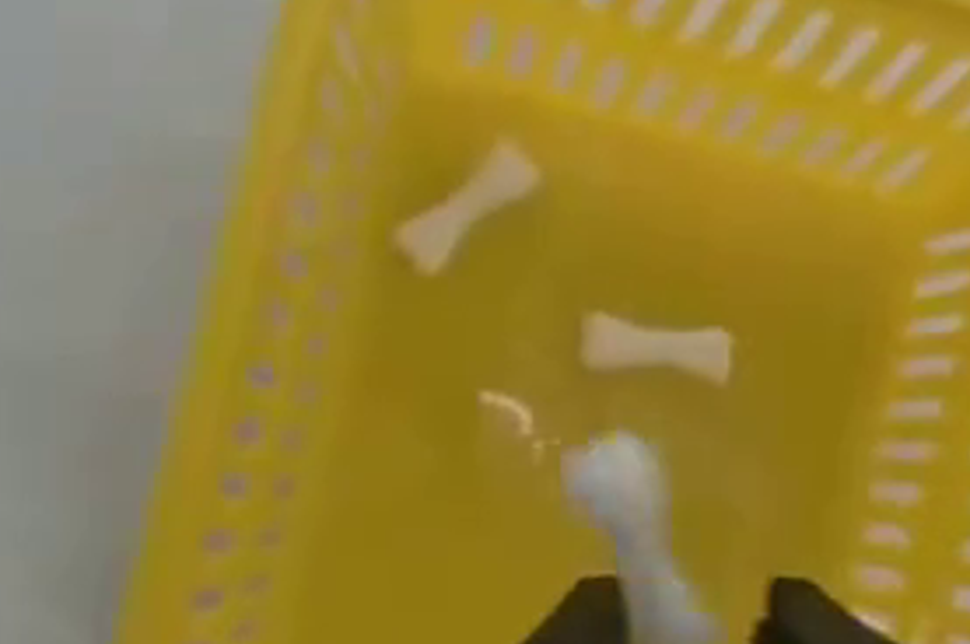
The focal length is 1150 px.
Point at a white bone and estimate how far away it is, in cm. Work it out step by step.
Location: (502, 180)
Endpoints: (410, 257), (523, 157)
Apparent size = sqrt((523 - 410)**2 + (257 - 157)**2) = 151 px
Real size ~ 2.4 cm
Depth = focal length * real size / apparent size = 1150 * 2.4 / 151 = 18.3 cm
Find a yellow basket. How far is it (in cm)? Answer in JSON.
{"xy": [852, 141], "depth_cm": 17.7}
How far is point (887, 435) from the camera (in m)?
0.19
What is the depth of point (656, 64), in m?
0.17
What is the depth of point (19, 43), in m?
0.17
